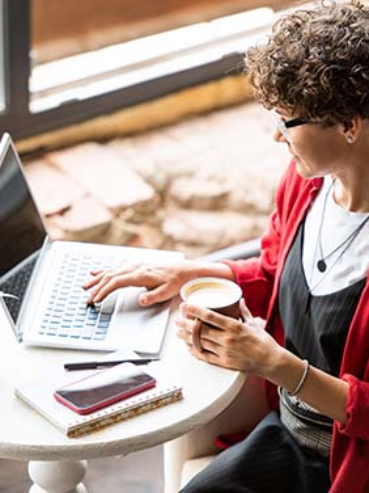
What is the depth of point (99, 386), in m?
3.084
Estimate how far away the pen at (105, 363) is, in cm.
316.5
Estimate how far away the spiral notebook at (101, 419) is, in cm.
306.3
